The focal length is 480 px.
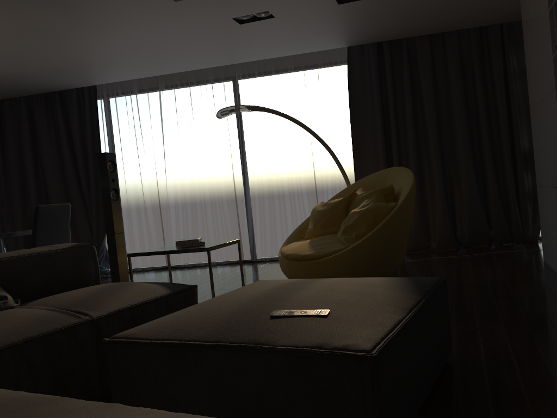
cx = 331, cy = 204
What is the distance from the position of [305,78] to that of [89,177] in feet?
10.6

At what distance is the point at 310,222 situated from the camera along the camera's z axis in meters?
4.54

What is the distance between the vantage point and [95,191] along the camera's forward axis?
652 centimetres

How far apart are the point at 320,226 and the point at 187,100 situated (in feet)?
10.8

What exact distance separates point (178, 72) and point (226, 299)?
4.66 m

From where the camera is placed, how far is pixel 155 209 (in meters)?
6.58

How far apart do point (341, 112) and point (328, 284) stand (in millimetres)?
4325

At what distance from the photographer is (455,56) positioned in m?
5.48

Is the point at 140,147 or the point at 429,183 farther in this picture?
the point at 140,147

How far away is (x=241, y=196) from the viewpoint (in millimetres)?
6408

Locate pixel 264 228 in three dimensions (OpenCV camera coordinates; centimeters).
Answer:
(-89, 32, 632)

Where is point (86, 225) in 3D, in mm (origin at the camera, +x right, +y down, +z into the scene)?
(-3381, 287, 6605)

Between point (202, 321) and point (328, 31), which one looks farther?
point (328, 31)

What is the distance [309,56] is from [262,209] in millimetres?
2080

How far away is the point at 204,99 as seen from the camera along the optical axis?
6.40 meters

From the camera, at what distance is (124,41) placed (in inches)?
185

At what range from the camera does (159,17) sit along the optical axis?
4190mm

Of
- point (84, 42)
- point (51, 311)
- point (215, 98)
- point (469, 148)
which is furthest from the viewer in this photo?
point (215, 98)

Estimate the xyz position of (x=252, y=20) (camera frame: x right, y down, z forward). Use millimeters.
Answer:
(-739, -1729, 4515)

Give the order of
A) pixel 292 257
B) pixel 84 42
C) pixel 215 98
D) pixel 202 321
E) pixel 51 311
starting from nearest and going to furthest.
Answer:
pixel 202 321 → pixel 51 311 → pixel 292 257 → pixel 84 42 → pixel 215 98

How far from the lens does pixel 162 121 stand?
6447mm

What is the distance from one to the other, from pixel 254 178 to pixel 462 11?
3.22 meters

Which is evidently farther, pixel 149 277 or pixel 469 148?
pixel 149 277
